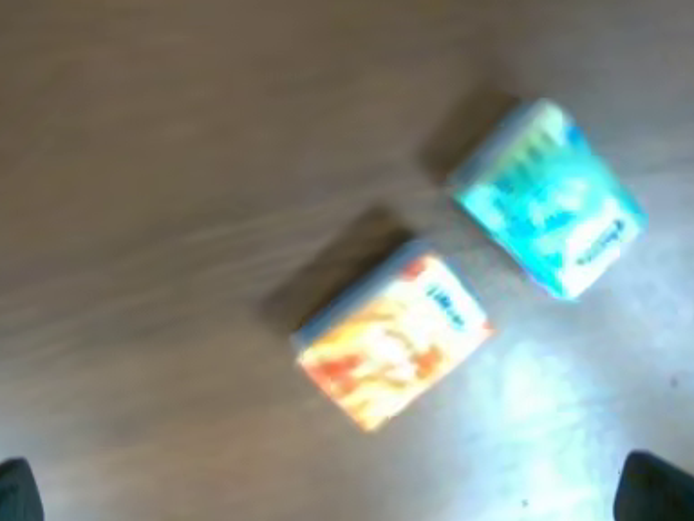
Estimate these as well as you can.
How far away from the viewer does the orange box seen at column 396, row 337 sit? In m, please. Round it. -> 0.26 metres
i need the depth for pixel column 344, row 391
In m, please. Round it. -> 0.26 metres
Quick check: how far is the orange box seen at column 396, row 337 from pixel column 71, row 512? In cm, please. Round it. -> 18 centimetres
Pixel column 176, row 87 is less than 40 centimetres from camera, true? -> yes
